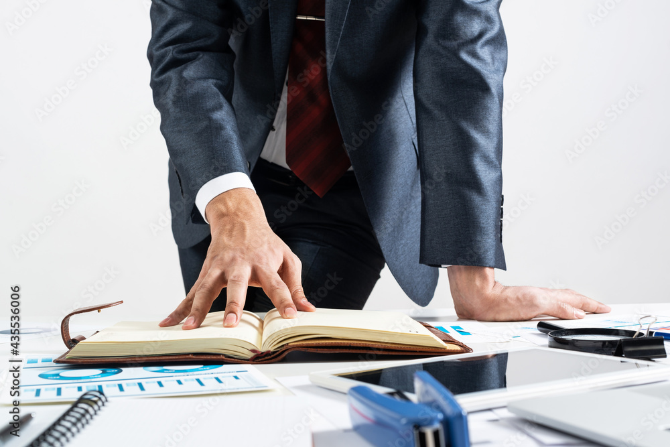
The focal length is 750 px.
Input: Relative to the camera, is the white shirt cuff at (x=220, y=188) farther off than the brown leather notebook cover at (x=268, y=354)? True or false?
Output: true
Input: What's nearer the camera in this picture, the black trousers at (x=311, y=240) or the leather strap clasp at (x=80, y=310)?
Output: the leather strap clasp
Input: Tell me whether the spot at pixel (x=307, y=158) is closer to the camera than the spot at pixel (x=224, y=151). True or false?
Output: false
